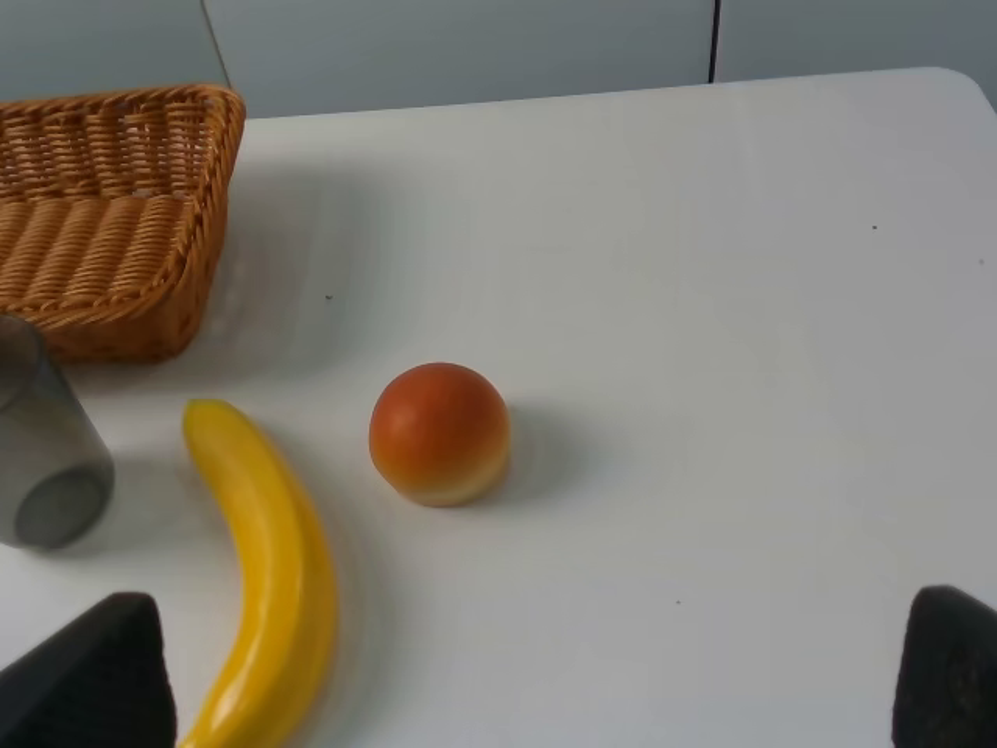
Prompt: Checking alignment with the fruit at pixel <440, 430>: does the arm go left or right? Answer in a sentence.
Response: Measured against the claw, the fruit at pixel <440, 430> lies left.

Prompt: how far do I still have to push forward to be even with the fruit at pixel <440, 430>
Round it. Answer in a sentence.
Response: Along the gripper's pointing direction, the fruit at pixel <440, 430> lies ahead of the fingertips by 27 centimetres.

